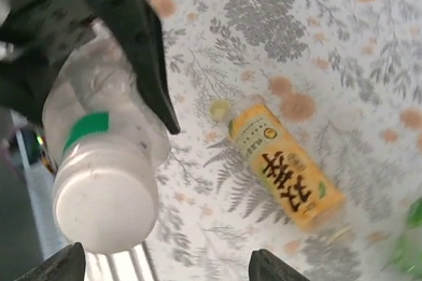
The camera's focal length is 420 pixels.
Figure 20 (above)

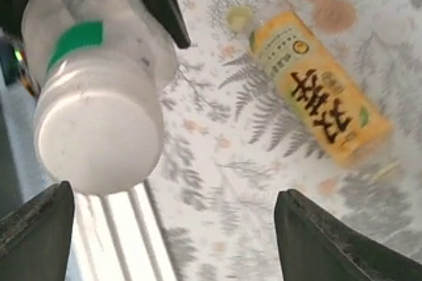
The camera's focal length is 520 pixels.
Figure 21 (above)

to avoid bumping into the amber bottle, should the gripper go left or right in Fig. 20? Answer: Left.
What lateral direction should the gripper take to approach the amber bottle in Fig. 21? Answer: Right.
